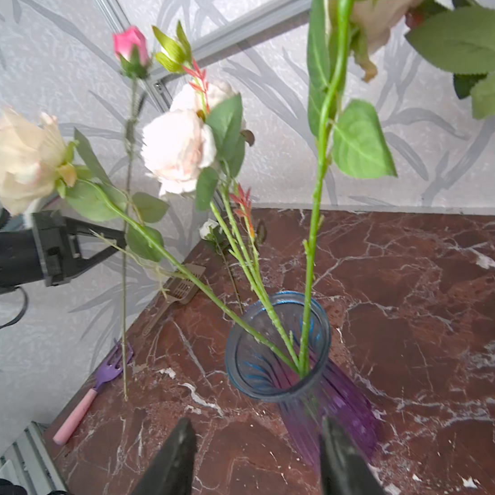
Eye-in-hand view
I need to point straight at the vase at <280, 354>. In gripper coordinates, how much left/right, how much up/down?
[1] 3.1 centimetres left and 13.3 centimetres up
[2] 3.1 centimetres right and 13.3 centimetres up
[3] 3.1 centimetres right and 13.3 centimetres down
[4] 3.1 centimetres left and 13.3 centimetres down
3
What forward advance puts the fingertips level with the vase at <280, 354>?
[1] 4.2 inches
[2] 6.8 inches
2
